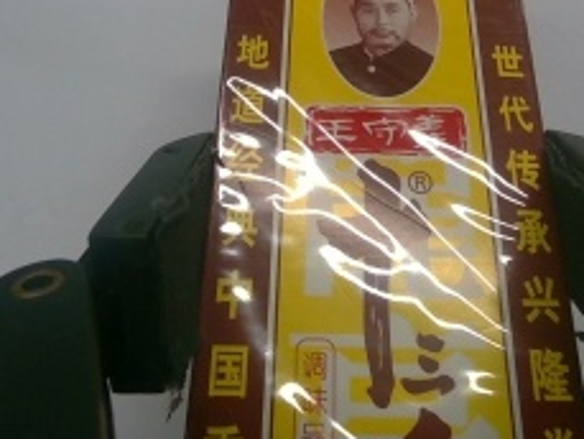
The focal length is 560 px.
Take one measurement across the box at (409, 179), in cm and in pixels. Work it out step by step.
True size ≈ 5.2 cm
Edges: (218, 179), (547, 179)
Size in pixels = 547 - 218 = 329 px
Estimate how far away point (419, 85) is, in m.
0.10
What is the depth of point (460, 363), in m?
0.08
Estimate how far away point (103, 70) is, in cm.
17.6
